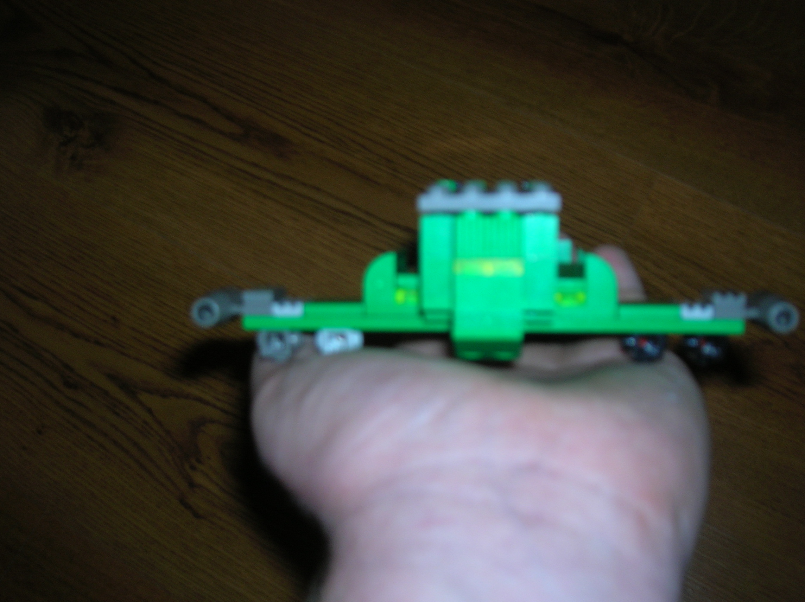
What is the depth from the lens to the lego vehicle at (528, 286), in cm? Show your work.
Edges: (192, 305), (797, 312)
True span across the line of sight ~ 16.5 cm
Apparent span = sqrt((797 - 192)**2 + (312 - 305)**2) = 605 px
Focal length ~ 880 px
Depth = focal length * true span / apparent span = 880 * 16.5 / 605 = 24.0 cm
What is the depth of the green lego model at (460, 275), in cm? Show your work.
Edges: (192, 303), (799, 310)
True span across the line of sight ~ 16.5 cm
Apparent span = sqrt((799 - 192)**2 + (310 - 303)**2) = 607 px
Depth = focal length * true span / apparent span = 880 * 16.5 / 607 = 23.9 cm
